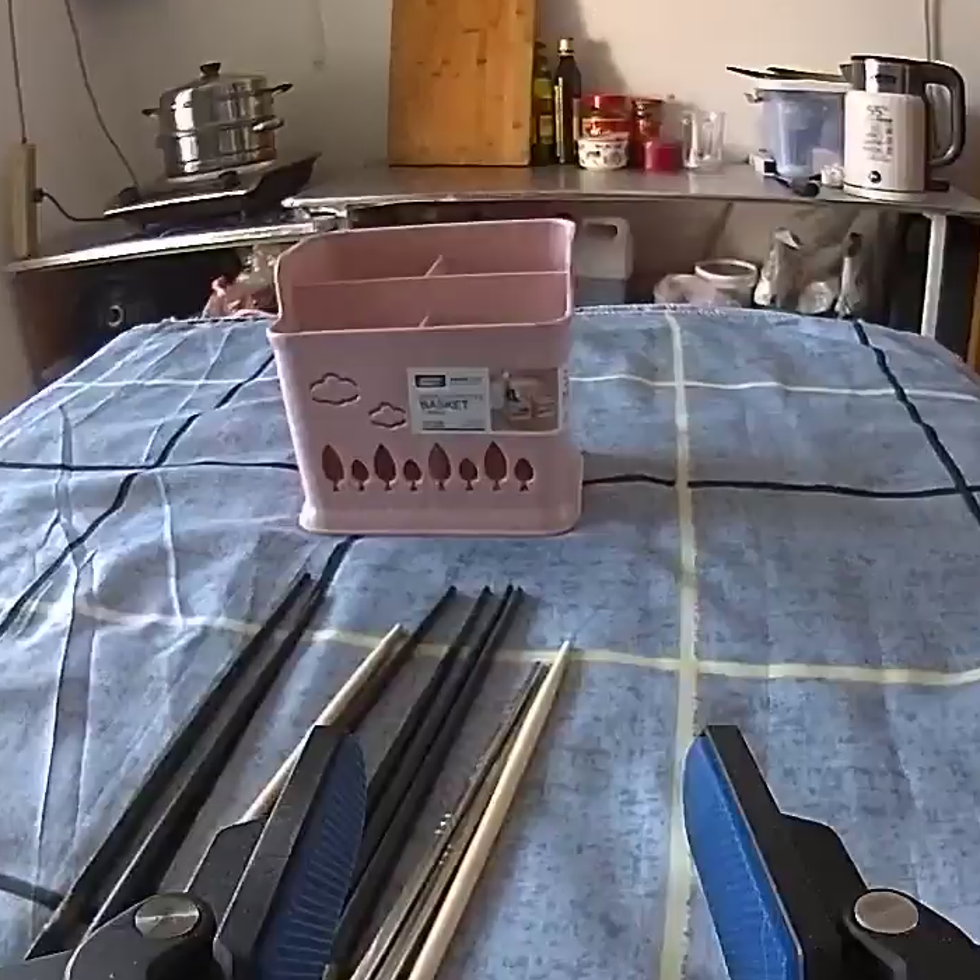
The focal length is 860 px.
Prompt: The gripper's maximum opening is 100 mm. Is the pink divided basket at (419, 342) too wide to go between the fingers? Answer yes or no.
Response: yes

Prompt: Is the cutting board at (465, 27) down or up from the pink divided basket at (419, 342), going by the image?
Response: up

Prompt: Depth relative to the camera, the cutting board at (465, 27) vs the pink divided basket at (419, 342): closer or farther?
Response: farther

